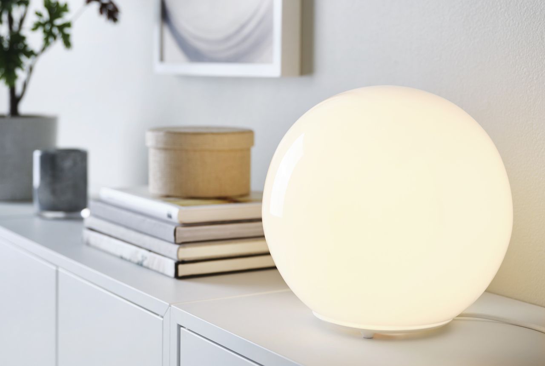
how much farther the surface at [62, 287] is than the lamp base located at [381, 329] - 1.2 feet
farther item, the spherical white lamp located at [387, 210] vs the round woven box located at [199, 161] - the round woven box
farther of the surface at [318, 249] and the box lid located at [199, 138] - the box lid located at [199, 138]
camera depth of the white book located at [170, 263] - 4.4 feet
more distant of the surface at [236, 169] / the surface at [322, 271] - the surface at [236, 169]
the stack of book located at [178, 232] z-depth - 4.4 feet
